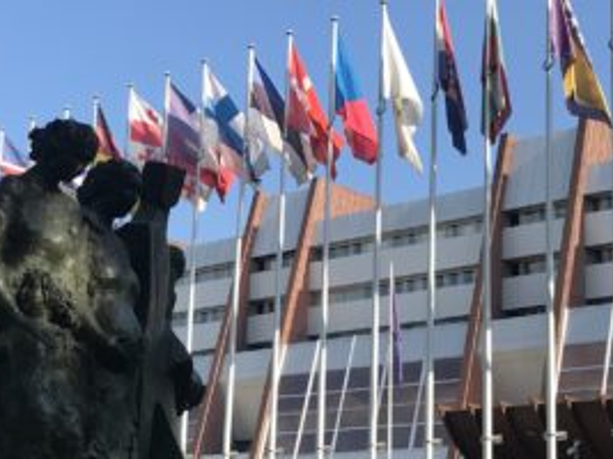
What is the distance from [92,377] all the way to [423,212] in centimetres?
5004

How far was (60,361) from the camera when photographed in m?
7.04

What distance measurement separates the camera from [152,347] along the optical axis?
26.1ft

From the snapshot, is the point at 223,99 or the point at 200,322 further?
the point at 200,322

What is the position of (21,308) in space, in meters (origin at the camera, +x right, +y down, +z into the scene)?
(-1.30, 0.36, 7.04)

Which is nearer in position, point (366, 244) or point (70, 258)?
point (70, 258)

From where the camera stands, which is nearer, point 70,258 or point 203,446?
point 70,258

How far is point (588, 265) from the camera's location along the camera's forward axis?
2005 inches

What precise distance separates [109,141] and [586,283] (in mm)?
25274

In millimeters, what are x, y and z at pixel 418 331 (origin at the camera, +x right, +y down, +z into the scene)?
(3789, 3457, 52970)

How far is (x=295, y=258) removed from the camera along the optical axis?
194 feet

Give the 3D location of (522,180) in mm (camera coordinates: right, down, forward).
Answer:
(7410, -1701, 54201)

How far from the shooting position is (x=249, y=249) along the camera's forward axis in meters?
61.9

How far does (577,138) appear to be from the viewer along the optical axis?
51514 mm

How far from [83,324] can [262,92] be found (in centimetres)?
2117

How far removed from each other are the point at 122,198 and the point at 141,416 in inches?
43.8

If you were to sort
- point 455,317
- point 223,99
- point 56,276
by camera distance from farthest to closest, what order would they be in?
1. point 455,317
2. point 223,99
3. point 56,276

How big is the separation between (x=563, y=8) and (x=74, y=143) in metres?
17.0

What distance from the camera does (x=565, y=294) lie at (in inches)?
1947

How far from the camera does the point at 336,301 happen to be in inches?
2307

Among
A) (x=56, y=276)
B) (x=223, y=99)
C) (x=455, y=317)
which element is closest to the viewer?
(x=56, y=276)

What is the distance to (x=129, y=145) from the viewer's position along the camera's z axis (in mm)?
29164

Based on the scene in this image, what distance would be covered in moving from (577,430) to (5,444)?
73.2 ft
